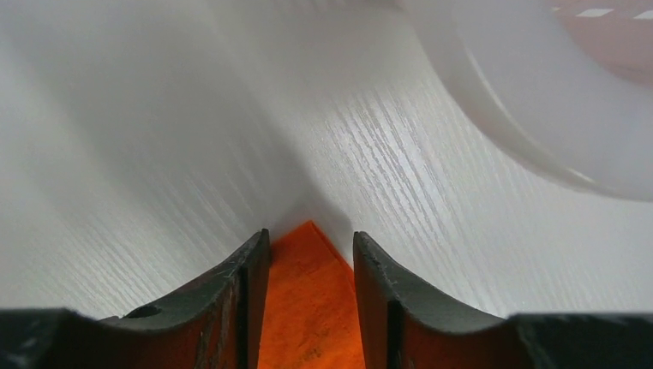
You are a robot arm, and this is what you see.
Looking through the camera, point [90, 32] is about 12.4 cm away.
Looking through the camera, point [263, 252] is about 12.7 cm away.
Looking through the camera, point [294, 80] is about 13.7 cm away.
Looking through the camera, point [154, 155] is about 13.6 cm away.
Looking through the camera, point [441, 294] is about 8.7 cm away.
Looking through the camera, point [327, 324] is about 16.4 cm away.
